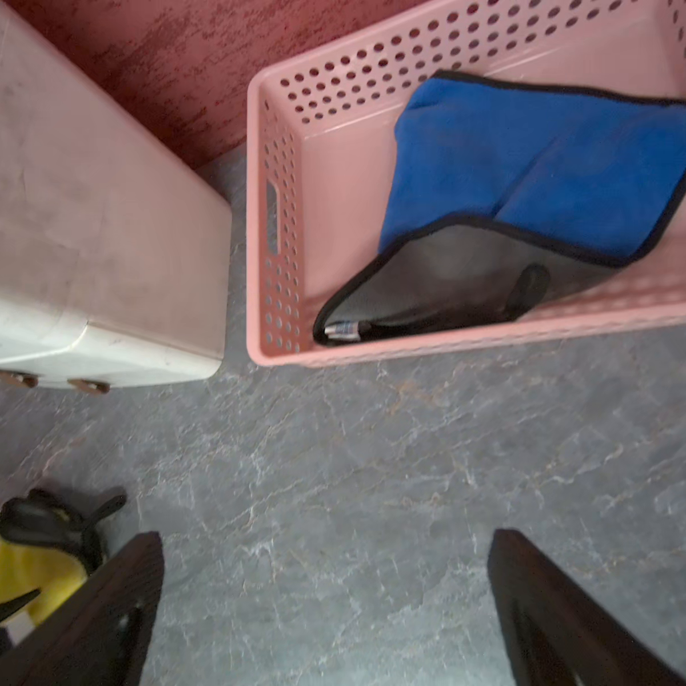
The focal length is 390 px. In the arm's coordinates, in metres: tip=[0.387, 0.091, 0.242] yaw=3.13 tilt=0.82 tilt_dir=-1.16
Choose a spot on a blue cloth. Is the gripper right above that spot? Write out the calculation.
Blue cloth: at (538, 155)
Where the gripper would land: (445, 487)
Gap right in the picture ≈ 0.093 m
Gap up in the picture ≈ 0.241 m
Picture right, in the arm's axes = (cos(yaw), sin(yaw)) = (cos(3.13), sin(3.13)) = (-1.000, 0.012)
Picture up, in the arm's axes = (-sin(yaw), cos(yaw)) = (-0.012, -1.000)
Move = gap right × picture right + gap up × picture up = 0.093 × (-1.000, 0.012) + 0.241 × (-0.012, -1.000) = (-0.096, -0.240) m
Goal = tip + move = (0.387, 0.091) + (-0.096, -0.240) = (0.291, -0.149) m
Length of the move = √((-0.096)² + (-0.240)²) = 0.258 m
Lined up (within 0.02 m)? 0.258 ≥ 0.02, so no
